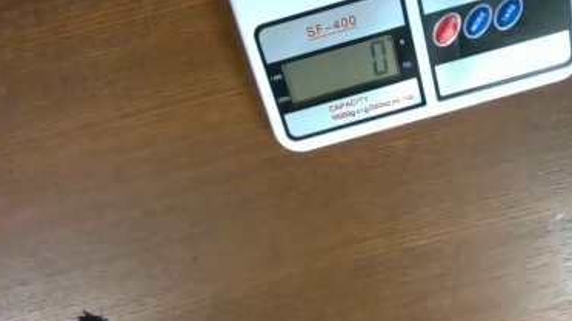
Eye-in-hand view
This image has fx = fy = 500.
**In photo terms, if a rope tied to the round blue button located at (478, 17) is pulled rightwards, does the round blue button located at (478, 17) move away from the centre or toward the centre?**
away from the centre

**Spin the picture half a turn in its own plane. Which side of the round blue button located at (478, 17) is the grey display on then, right or left?**
right

**Because of the white digital scale located at (406, 2), which side of the frame is the safe lane, left or right?**
left

